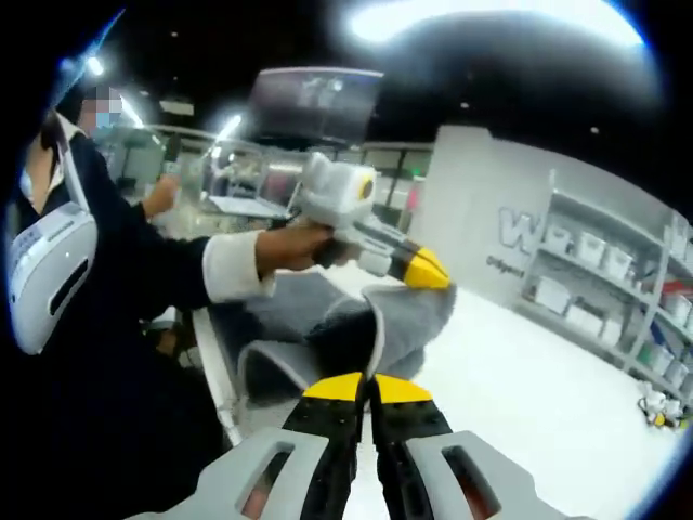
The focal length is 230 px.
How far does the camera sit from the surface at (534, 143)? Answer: It's 76.2 in away.
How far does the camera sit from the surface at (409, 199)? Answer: It's 114.2 in away.
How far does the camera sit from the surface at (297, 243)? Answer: It's 10.3 in away.
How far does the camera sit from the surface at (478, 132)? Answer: It's 93.1 in away.
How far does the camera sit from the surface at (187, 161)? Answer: It's 124.4 in away.
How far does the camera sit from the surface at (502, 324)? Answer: It's 28.2 in away.
